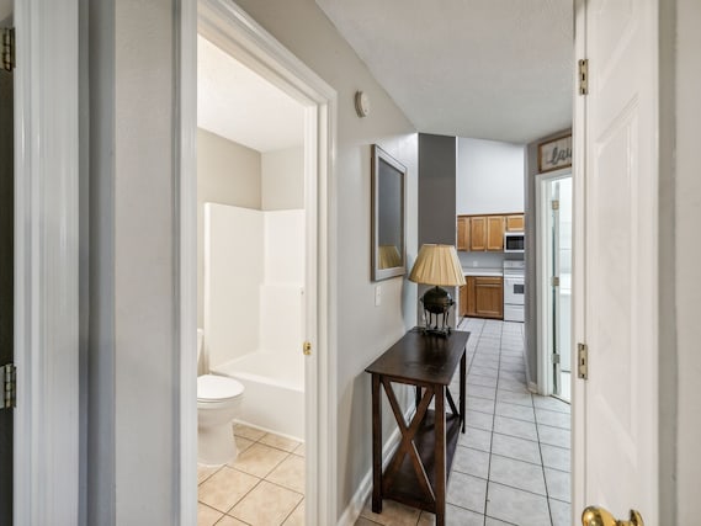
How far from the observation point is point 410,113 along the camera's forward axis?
8.70 feet

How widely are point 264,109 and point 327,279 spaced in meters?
1.72

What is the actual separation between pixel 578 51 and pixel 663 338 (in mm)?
826

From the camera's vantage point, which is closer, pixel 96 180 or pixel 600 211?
pixel 96 180

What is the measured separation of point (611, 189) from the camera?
29.6 inches

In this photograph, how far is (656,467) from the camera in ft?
1.61

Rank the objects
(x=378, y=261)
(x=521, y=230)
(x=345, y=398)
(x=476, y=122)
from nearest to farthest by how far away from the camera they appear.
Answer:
(x=345, y=398), (x=378, y=261), (x=476, y=122), (x=521, y=230)

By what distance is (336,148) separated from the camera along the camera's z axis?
1.57m

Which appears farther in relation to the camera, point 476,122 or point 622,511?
point 476,122

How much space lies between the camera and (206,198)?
3.00 meters

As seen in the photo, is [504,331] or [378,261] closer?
[378,261]

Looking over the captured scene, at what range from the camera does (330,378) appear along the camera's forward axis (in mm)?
1538

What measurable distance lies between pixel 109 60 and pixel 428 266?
6.87 ft

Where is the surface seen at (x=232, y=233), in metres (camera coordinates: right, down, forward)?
(-1.12, -0.28, 3.20)

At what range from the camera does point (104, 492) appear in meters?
0.68

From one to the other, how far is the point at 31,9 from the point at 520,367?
15.4 ft

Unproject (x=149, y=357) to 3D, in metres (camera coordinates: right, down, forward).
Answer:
(-0.45, 0.21, 0.75)

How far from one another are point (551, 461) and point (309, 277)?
2.09 m

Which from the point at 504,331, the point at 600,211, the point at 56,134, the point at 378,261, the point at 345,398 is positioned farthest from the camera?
the point at 504,331

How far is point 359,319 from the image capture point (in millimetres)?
1855

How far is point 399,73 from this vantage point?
2.01 m

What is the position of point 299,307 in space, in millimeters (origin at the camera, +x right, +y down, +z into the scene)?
(-507, 439, 3382)

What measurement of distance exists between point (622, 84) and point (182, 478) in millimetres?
1266
